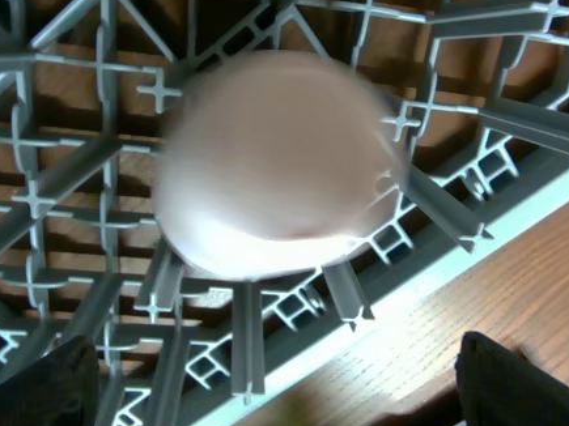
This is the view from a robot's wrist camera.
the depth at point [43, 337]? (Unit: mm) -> 232 mm.
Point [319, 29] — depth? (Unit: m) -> 0.199 m.
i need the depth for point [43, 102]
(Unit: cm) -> 20.3 cm.
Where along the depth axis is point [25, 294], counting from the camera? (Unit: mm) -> 242 mm.
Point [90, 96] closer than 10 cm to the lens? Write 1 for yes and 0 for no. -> 0
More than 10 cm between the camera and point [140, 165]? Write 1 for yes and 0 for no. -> 1
